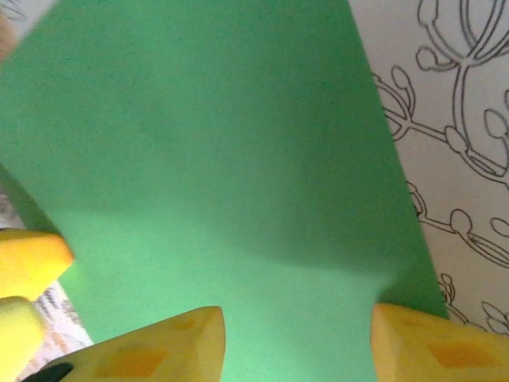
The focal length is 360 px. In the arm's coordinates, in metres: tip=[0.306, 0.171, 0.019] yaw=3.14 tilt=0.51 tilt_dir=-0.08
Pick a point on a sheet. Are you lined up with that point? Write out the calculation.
Sheet: pixel (228, 151)
Where the gripper would land: (316, 296)
Offset right in the picture ~ -0.026 m
Offset up in the picture ~ 0.040 m
Picture right, in the arm's axes = (cos(yaw), sin(yaw)) = (cos(3.14), sin(3.14)) = (-1.000, 0.002)
Picture up, in the arm's axes = (-sin(yaw), cos(yaw)) = (-0.002, -1.000)
Move = offset right * picture right + offset up * picture up = -0.026 * (-1.000, 0.002) + 0.040 * (-0.002, -1.000) = (0.026, -0.040) m
Goal = tip + move = (0.306, 0.171) + (0.026, -0.040) = (0.332, 0.131) m
Length of the move = sqrt(0.026**2 + (-0.040)**2) = 0.048 m
Lined up (within 0.02 m)? 0.048 >= 0.02, so no
